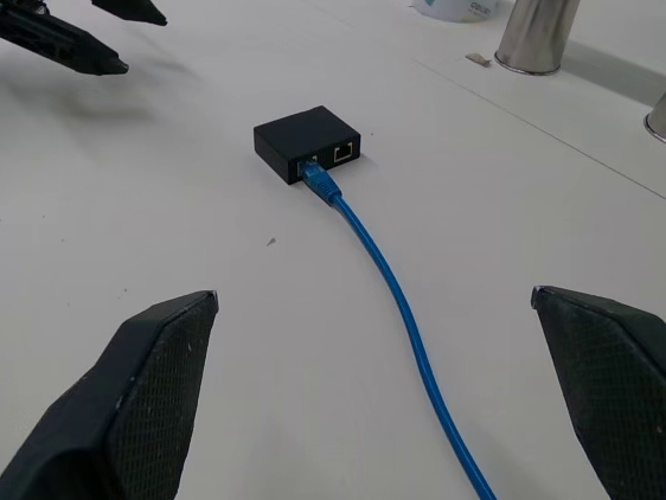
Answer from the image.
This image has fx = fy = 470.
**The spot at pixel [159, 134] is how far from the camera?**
12.4in

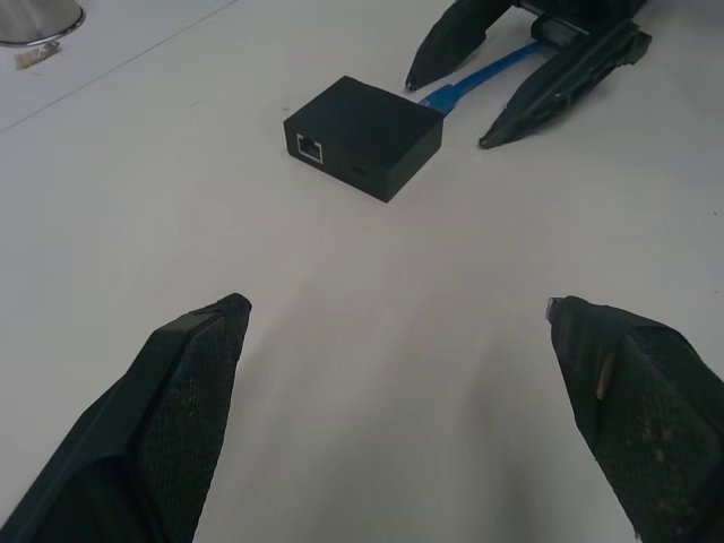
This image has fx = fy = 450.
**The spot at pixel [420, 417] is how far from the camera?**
5.3in

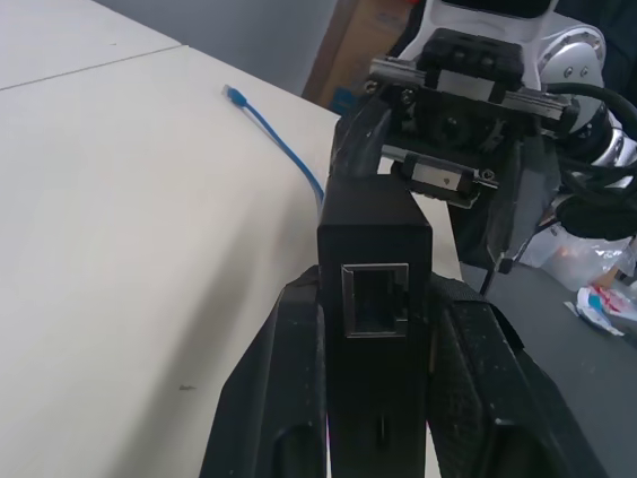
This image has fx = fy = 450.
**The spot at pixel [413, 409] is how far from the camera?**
3.2in

